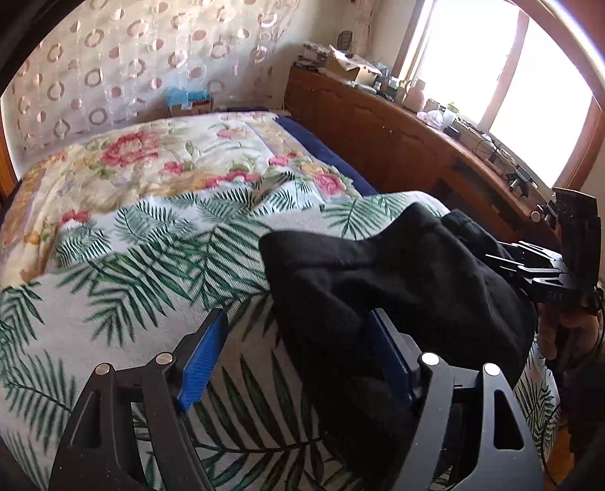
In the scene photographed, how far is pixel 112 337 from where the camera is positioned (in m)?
0.102

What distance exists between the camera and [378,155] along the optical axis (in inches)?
48.01

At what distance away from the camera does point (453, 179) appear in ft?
2.989

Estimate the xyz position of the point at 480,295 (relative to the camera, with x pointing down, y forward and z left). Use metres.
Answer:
(0.025, 0.109, -0.112)

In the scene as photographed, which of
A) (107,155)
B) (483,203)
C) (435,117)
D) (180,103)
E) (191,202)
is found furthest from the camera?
(180,103)

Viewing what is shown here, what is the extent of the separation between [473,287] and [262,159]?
743mm

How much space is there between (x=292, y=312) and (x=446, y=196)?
4.031 ft

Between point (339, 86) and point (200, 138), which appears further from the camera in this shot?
point (339, 86)

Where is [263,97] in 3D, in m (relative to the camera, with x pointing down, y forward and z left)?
(-1.258, 1.551, 0.261)

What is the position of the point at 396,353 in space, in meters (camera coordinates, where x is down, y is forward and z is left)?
(0.038, 0.078, -0.038)

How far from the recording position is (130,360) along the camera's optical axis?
0.324ft

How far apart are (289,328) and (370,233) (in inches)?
4.83

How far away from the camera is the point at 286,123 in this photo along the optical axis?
1.034 metres

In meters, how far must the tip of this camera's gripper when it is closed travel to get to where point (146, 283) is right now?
0.101

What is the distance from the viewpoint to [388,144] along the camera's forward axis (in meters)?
1.139

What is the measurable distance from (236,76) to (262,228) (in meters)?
1.756

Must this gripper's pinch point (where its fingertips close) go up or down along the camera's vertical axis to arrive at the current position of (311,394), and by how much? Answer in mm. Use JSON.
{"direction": "down", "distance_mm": 40}

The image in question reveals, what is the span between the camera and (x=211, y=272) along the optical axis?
0.149 metres

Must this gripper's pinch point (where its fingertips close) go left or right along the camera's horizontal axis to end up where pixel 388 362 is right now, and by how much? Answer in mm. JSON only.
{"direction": "right", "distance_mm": 37}

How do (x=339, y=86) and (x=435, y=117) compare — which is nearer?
(x=435, y=117)

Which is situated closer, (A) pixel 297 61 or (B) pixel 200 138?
(B) pixel 200 138

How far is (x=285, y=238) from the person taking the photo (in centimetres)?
14.1

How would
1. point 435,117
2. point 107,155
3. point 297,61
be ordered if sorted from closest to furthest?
point 107,155
point 435,117
point 297,61

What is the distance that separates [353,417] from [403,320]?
0.197 feet

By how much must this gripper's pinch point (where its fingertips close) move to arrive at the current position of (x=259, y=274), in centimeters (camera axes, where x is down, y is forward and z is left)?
(-2.1, 2.5, 2.4)

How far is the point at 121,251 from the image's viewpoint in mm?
139

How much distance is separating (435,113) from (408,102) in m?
0.213
